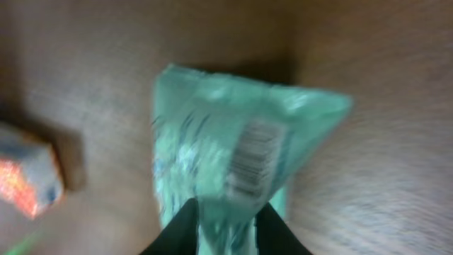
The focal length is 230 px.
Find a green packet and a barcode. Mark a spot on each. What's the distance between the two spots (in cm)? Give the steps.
Green packet: at (241, 127), depth ≈ 8.0 cm
Barcode: at (257, 151), depth ≈ 7.6 cm
Difference across the image ≈ 0.9 cm
Depth difference = 8.0 - 7.6 = 0.4 cm
Total distance = √(difference across the image² + depth difference²) = √(0.9² + 0.4²) = 1.0 cm
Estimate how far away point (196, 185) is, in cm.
8.7
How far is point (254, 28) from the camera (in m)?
0.095
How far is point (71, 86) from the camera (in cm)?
13.8
